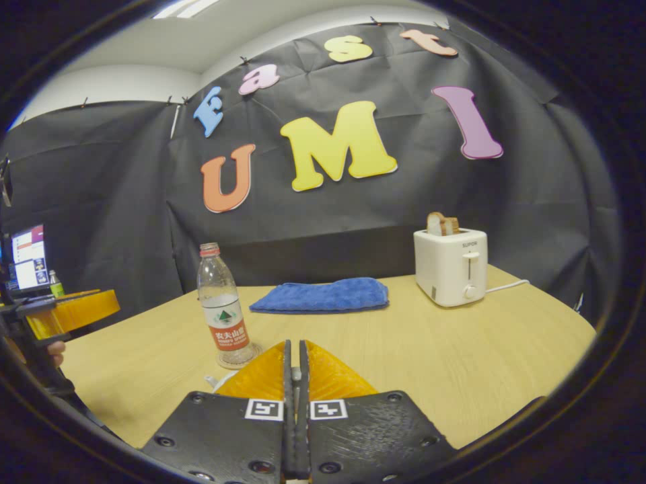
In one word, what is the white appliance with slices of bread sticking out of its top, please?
Toaster

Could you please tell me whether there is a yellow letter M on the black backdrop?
Yes, there is a yellow letter M on the black backdrop.

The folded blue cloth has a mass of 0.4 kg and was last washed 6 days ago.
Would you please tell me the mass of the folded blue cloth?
0.4 kg

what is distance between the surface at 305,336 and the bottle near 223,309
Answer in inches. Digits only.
7.7

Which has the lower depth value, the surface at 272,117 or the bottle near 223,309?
bottle near 223,309

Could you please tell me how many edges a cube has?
A cube has twelve edges.

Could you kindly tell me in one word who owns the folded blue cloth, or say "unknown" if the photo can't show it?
Unknown

